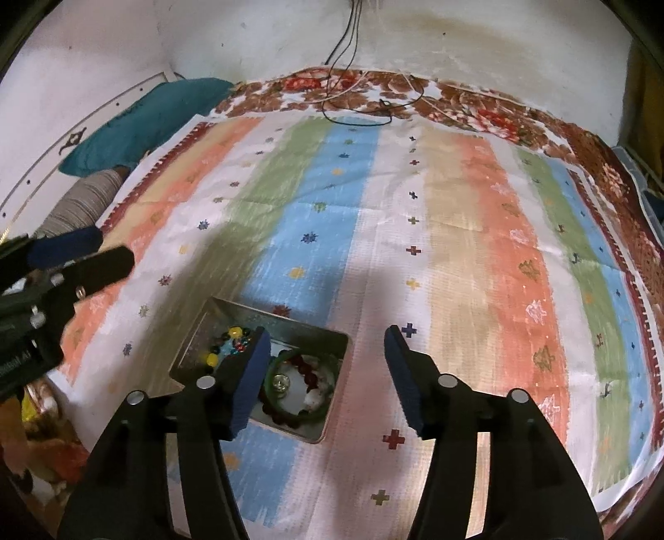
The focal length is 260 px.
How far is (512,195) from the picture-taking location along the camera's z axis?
0.40 m

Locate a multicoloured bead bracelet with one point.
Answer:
[226,347]

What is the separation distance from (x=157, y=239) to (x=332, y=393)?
0.38 m

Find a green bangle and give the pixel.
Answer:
(329, 387)

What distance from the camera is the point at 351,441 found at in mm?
193

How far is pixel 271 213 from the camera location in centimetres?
38.3

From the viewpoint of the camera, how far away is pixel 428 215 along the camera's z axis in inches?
14.08

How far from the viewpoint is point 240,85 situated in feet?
2.59

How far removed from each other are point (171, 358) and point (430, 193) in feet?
1.45

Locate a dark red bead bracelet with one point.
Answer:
(305, 368)

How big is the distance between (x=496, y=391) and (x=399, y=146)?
1.590 ft

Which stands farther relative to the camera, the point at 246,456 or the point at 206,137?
the point at 206,137

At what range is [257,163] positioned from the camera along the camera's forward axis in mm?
479

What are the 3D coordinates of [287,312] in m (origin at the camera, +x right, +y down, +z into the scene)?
(-0.049, 0.047, 0.283)

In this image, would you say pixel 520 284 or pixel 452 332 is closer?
pixel 452 332

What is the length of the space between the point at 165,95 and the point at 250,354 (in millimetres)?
1040

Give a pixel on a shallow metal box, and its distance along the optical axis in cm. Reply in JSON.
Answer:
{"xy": [332, 341], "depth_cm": 21.3}

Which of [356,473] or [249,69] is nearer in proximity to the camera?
[356,473]

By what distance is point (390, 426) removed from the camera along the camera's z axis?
0.20 m

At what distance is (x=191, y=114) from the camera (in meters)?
0.66

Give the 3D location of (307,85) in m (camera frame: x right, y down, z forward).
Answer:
(-0.086, -0.668, 0.738)
